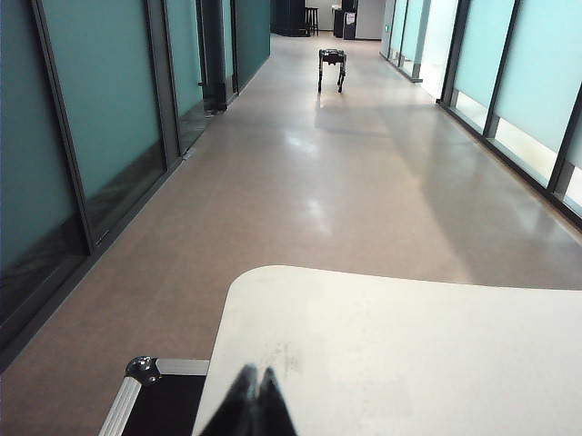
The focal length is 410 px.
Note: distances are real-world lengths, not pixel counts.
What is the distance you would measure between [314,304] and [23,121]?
1040 millimetres

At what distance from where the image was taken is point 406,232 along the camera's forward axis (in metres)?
1.703

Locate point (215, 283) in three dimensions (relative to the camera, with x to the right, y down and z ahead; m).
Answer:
(-0.274, 0.212, 1.350)

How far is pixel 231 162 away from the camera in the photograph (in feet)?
7.263

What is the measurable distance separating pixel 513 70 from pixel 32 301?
2.476 meters

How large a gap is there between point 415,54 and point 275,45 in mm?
2113

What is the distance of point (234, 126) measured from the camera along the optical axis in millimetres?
2705

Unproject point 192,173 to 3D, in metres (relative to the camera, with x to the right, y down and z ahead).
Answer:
(-0.531, -0.226, 2.062)

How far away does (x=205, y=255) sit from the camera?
58.43 inches

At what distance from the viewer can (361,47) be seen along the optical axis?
544.8cm

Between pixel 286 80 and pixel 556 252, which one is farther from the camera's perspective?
pixel 286 80

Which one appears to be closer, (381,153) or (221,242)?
(221,242)

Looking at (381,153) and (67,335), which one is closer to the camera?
(67,335)

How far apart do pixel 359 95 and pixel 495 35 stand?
1.224 metres

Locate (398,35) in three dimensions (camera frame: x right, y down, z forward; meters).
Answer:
(1.043, -1.914, 4.323)

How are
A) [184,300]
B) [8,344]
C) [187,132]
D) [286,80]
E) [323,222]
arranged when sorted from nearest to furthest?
[8,344] → [184,300] → [323,222] → [187,132] → [286,80]

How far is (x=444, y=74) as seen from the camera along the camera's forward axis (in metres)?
3.149

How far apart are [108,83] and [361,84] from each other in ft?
9.407

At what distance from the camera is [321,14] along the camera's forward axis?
18.997 ft

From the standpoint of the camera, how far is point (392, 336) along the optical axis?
320mm

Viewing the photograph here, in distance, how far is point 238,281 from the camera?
365 millimetres

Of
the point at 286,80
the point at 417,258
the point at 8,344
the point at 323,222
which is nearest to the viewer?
the point at 8,344

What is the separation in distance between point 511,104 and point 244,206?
5.294ft
